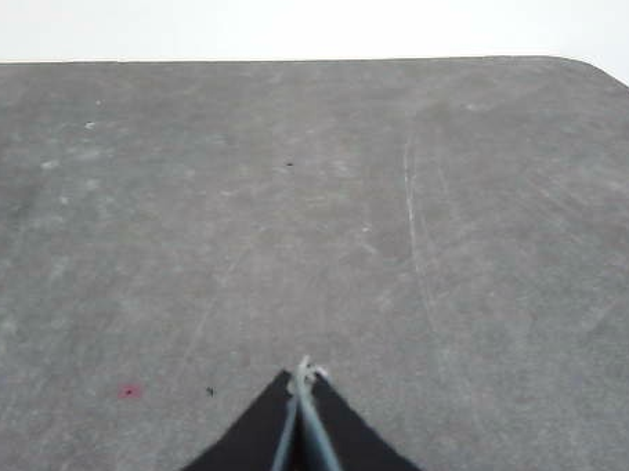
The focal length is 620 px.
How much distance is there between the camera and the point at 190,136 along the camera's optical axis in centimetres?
54.2

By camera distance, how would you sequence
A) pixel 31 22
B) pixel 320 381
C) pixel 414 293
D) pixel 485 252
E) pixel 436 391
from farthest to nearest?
pixel 31 22
pixel 485 252
pixel 414 293
pixel 436 391
pixel 320 381

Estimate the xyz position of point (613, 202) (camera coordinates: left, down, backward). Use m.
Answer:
(-0.215, -0.024, -0.457)

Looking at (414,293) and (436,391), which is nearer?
(436,391)

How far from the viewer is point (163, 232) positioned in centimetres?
40.4

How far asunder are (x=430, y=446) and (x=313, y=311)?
0.103 m

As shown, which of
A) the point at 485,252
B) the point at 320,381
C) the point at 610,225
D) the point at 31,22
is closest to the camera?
the point at 320,381

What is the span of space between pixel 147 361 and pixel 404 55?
0.552 m

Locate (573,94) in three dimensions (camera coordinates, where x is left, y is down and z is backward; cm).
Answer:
(-26.8, -14.6, -66.1)

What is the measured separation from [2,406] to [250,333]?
0.120m

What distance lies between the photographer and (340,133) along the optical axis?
554mm

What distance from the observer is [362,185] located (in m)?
0.471

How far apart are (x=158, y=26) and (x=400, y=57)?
10.97 inches

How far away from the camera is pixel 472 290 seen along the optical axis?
36.0 cm

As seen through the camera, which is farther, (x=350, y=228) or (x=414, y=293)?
(x=350, y=228)

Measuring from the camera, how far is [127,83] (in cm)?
65.3

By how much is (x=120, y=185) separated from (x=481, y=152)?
0.292 metres

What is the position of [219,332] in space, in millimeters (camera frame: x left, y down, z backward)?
(50, 51, -324)

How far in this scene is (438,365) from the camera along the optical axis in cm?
30.7

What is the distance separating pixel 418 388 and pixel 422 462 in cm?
4.2

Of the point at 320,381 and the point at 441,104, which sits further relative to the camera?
the point at 441,104

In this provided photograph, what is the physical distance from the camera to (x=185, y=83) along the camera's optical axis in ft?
2.159

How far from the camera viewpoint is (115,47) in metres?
0.704
